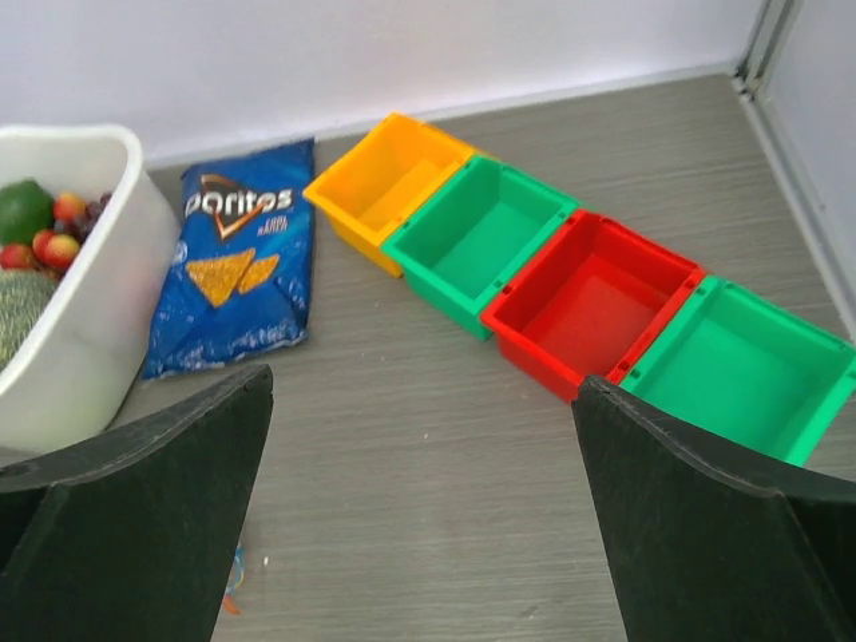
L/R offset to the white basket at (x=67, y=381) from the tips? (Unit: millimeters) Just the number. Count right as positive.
-320
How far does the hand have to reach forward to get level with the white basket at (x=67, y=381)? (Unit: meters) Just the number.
0.171
